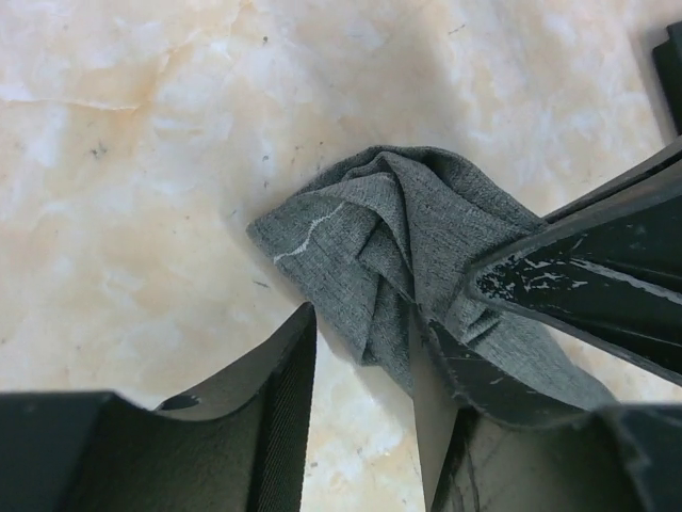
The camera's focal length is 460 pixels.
the surface at (451, 191)/the surface at (262, 283) farther from lens: surface at (262, 283)
est. distance the surface at (41, 381) to the surface at (26, 238) (centimetres): 5
the surface at (41, 381) depth (centimetres): 18
the surface at (71, 346)/the surface at (357, 96) farther from lens: surface at (357, 96)
sensor-to-surface at (26, 238) distance (centimetres): 18
camera range to the surface at (23, 292) (centimetres): 18
